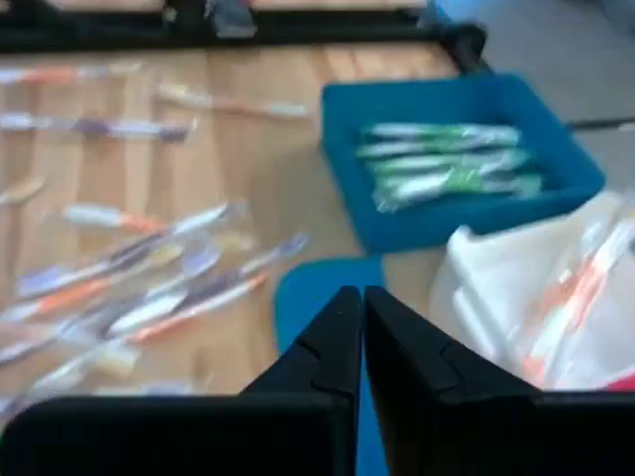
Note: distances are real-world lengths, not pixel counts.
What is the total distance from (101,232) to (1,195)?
0.341ft

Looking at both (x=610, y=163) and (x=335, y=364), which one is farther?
(x=610, y=163)

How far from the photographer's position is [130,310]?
344 mm

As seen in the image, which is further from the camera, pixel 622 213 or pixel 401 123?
pixel 401 123

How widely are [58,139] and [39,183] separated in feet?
0.202

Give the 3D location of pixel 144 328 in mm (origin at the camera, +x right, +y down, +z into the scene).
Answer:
(-133, 70, 337)

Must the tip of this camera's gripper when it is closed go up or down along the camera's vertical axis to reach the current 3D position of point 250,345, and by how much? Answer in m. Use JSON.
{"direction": "down", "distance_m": 0.067}

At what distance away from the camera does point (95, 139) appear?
456 millimetres

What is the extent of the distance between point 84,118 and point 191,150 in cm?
12.5

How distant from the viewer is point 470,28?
0.633 metres

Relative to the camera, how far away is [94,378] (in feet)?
1.035

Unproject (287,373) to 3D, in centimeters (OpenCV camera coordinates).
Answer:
(-0.4, 2.0, 6.4)

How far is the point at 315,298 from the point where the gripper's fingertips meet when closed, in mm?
265

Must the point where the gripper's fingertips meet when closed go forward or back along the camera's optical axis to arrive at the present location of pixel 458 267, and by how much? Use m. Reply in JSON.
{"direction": "forward", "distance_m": 0.204}

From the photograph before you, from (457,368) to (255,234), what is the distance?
0.350 meters

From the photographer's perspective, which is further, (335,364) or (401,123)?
(401,123)

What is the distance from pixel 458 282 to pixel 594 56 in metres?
2.851

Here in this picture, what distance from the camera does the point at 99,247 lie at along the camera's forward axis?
378 mm

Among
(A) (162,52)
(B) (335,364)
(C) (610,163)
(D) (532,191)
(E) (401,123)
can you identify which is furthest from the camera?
(C) (610,163)

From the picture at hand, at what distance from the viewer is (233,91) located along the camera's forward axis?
0.527 metres

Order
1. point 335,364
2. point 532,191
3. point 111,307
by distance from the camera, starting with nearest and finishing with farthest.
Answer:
point 335,364, point 111,307, point 532,191

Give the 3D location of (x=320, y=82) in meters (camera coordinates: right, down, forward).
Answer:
(0.005, -0.201, 0.559)

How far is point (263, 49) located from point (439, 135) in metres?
0.273

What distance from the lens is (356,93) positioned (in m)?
0.459

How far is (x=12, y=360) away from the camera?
31.5 centimetres

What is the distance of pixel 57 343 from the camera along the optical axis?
1.062 ft

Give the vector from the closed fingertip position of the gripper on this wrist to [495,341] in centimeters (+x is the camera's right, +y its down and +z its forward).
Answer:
(10.7, 5.3, 18.1)
